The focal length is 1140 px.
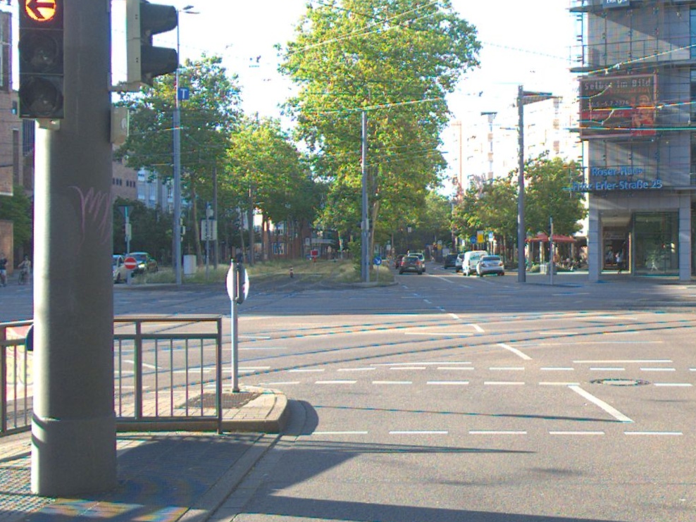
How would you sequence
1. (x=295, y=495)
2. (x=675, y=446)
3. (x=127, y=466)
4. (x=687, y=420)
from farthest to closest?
(x=687, y=420)
(x=675, y=446)
(x=127, y=466)
(x=295, y=495)

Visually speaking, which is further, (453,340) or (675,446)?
(453,340)

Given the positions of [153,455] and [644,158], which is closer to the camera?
[153,455]

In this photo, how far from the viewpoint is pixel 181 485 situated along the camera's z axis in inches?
309

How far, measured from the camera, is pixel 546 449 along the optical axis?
8.99 m

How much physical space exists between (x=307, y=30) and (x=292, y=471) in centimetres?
6503

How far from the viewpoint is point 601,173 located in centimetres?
6198

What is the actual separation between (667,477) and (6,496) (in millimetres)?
4457

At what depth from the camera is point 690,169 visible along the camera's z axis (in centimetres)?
6115

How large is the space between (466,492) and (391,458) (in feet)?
3.84

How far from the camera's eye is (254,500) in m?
7.51

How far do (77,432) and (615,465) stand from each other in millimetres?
3795

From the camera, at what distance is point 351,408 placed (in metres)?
11.7

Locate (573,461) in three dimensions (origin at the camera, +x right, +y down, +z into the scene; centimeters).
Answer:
(171, 145, 849)

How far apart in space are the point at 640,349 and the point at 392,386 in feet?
20.0

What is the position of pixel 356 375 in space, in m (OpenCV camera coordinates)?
(0.13, 1.43, 14.98)

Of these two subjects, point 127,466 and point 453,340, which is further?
point 453,340

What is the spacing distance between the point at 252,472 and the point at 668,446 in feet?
11.2

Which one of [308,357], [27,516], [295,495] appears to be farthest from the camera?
[308,357]

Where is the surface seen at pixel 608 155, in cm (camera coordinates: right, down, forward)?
(1469, -572, 6319)

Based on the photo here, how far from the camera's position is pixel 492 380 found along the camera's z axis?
14.2m

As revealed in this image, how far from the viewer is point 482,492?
24.9 feet

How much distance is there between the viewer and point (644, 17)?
62109mm
